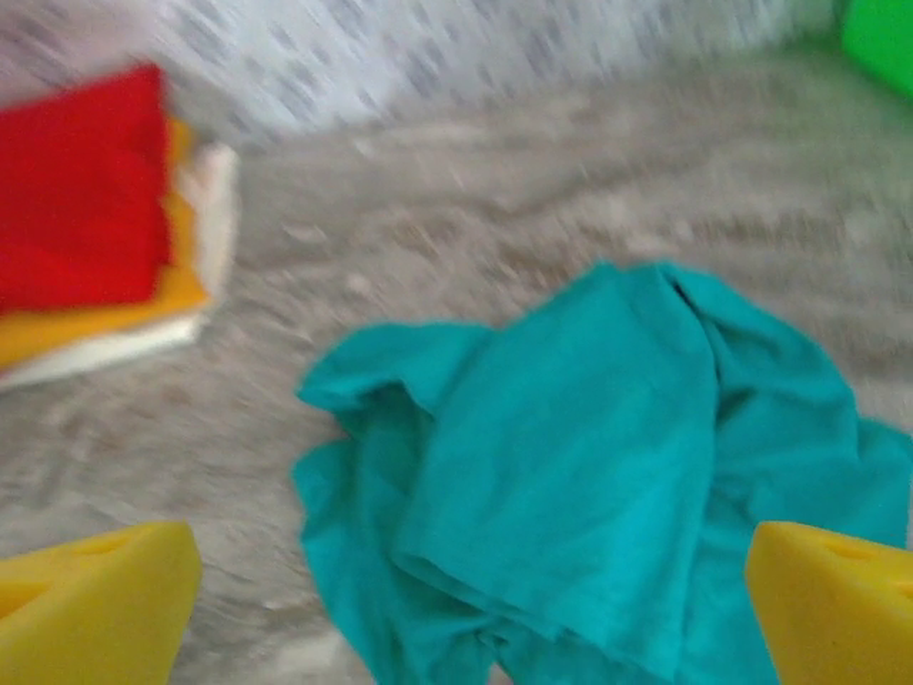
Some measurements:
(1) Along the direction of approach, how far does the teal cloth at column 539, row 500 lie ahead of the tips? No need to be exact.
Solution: approximately 13 centimeters
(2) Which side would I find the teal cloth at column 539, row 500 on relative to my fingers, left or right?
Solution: right
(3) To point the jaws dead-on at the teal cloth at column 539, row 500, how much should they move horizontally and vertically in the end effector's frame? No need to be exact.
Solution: 3 centimeters to the right, 10 centimeters down
